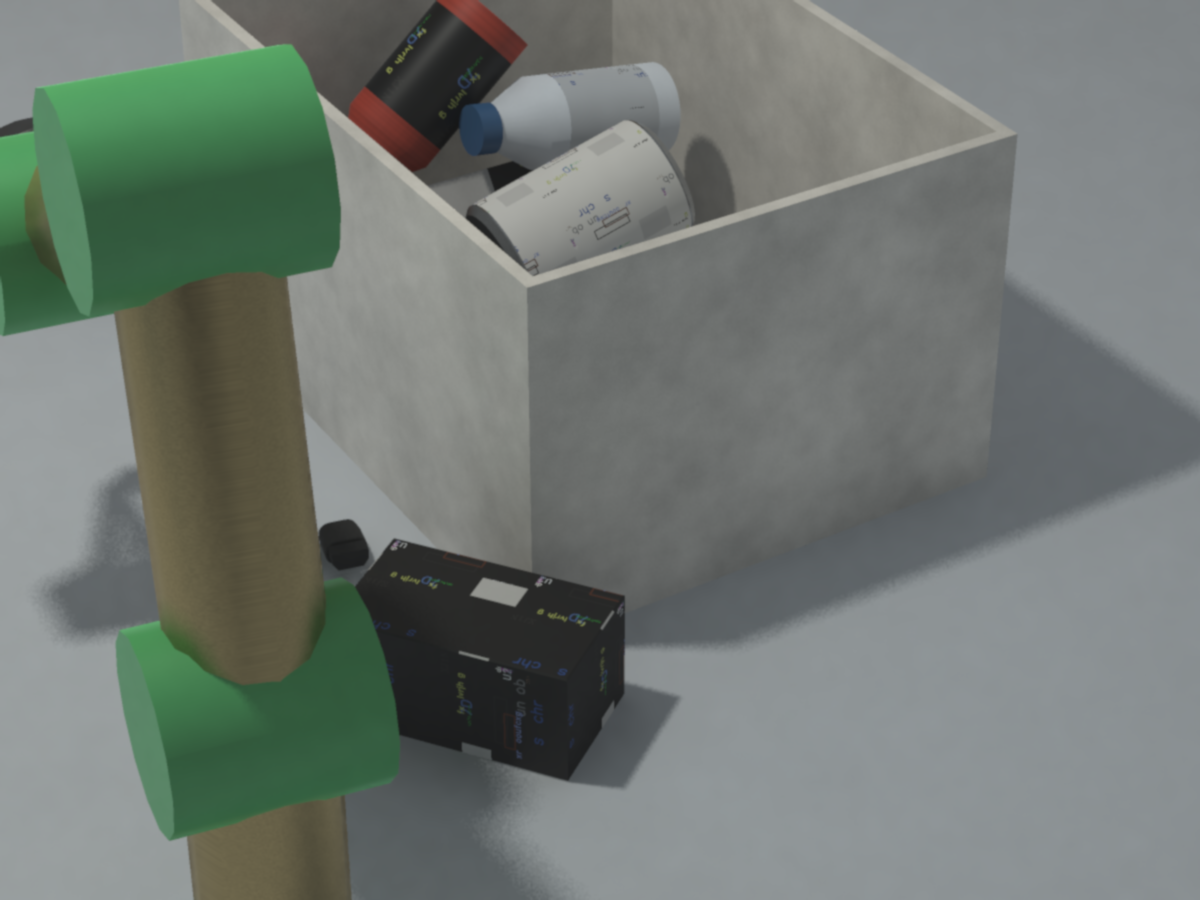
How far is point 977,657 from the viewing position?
1505mm

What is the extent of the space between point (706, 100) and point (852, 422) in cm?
30.0

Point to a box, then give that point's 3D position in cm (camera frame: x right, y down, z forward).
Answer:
[496,656], at (-5.0, 10.1, 140.2)

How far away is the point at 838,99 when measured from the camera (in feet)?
5.390

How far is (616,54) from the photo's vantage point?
1.852m

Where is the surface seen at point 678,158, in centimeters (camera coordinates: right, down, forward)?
(5.0, -18.5, 182.3)

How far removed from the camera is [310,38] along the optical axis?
172.7 cm

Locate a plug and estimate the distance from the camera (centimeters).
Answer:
(343, 544), 156.5 centimeters

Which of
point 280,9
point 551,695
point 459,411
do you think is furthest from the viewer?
point 280,9

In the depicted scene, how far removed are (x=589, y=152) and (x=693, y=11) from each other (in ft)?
0.679

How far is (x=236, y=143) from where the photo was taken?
3.380 ft

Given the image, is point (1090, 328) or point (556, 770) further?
point (1090, 328)

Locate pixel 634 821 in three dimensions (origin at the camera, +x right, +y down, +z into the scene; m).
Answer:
(0.017, 0.180, 1.399)

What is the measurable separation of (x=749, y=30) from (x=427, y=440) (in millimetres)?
339

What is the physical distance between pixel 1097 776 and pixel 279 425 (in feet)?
1.734

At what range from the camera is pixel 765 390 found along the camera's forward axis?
1.511 meters

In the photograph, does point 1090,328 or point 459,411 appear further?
point 1090,328

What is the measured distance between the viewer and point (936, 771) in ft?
4.689

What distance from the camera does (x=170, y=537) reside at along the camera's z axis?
1100 mm
